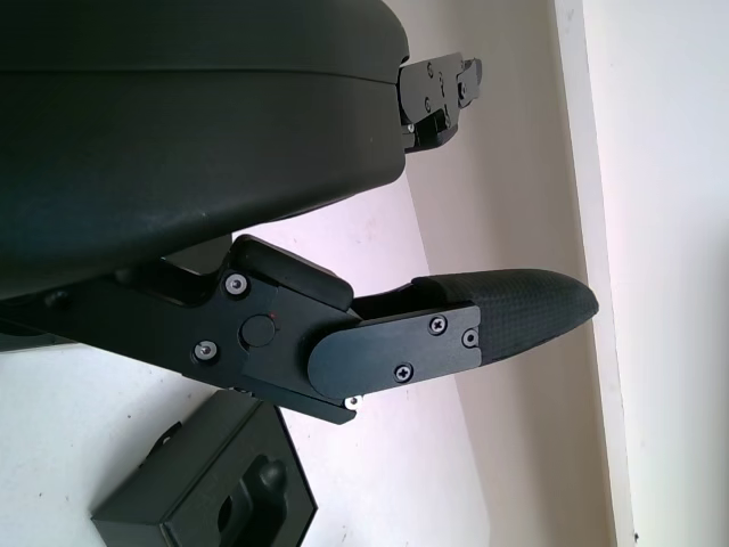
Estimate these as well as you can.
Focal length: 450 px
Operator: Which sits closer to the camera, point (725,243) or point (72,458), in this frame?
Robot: point (72,458)
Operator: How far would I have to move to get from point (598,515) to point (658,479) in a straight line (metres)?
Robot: 0.083
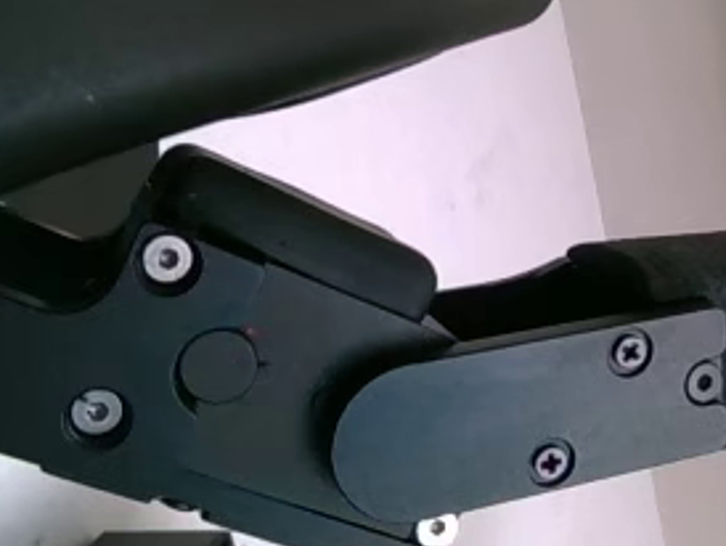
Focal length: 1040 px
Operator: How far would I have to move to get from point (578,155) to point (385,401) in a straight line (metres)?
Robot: 0.384
